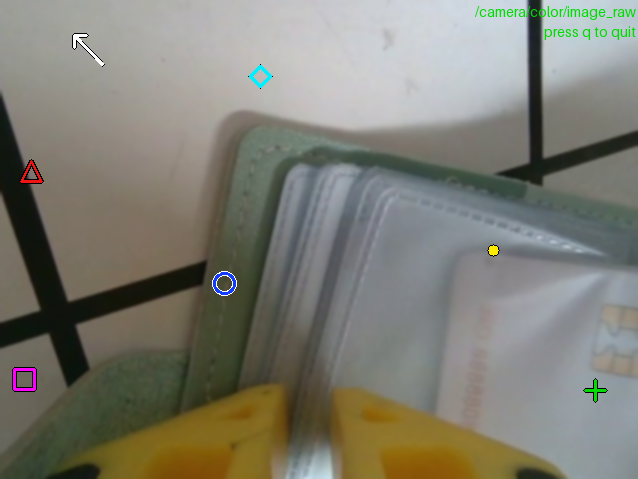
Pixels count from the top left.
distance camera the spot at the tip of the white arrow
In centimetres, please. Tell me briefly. 7.0 cm from the camera.
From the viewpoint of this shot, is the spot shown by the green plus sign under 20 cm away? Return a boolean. True
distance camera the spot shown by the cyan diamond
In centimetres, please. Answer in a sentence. It's roughly 8.4 cm from the lens.
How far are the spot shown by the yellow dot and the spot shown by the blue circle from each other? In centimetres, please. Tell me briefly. Around 4.7 cm, point to point.
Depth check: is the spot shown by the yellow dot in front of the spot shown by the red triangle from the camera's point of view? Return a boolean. False
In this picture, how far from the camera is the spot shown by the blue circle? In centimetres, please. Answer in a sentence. It's about 8.8 cm away.
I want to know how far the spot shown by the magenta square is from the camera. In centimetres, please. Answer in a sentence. The spot shown by the magenta square sits about 8.0 cm away.
